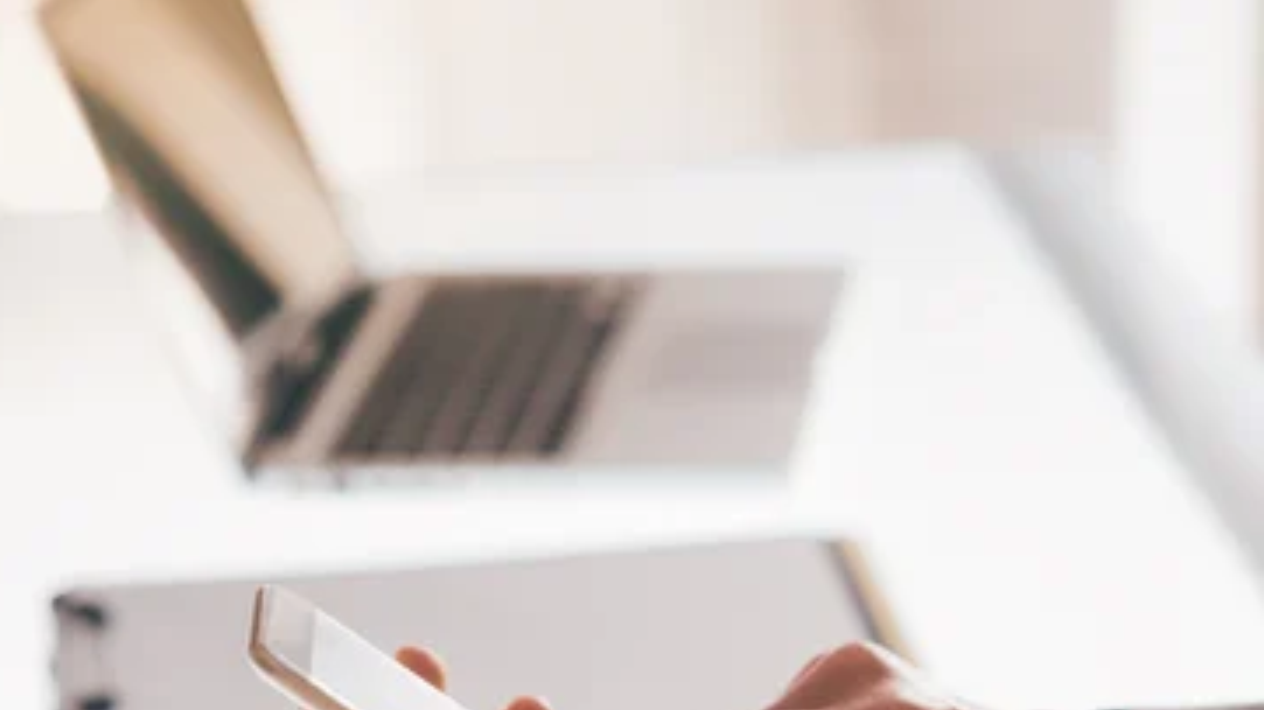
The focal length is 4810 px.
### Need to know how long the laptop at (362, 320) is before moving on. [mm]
348 millimeters

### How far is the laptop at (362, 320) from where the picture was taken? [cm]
202.5 centimeters

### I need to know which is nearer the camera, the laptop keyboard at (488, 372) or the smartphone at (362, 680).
the smartphone

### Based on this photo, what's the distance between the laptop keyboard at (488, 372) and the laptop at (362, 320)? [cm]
8.9 centimeters

